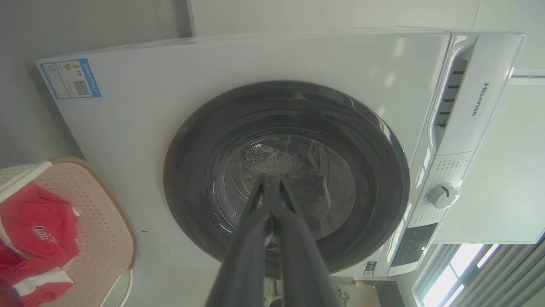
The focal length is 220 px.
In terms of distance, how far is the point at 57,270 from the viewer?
32.9cm

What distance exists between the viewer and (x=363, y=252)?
474 millimetres

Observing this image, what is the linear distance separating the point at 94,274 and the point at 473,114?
0.820 metres

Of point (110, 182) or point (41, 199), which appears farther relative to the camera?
point (110, 182)

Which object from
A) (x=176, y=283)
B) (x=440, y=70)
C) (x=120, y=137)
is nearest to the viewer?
(x=440, y=70)

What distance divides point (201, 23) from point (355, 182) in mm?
931

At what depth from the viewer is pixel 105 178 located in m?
0.510

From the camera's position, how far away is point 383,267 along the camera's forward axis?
57.9cm

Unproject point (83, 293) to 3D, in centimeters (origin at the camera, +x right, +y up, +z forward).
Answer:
(-37.7, -27.8, 40.4)

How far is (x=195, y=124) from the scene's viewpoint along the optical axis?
0.378 m

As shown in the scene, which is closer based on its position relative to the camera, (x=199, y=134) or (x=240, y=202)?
(x=199, y=134)

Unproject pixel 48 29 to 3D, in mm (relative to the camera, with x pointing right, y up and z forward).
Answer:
(-467, 261, 440)

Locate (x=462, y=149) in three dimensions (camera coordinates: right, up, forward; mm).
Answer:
(380, 8, 423)

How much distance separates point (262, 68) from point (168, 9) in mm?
841

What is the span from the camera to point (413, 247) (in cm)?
55.5

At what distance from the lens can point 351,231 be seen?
1.537ft

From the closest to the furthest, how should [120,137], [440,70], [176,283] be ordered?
[440,70] < [120,137] < [176,283]

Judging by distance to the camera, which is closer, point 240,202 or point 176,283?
point 240,202

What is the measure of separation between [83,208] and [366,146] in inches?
22.29

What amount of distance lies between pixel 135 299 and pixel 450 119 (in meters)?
0.973

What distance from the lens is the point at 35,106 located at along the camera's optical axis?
41.5 centimetres

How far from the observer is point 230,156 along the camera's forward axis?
1.439 feet

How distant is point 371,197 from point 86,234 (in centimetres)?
61.8
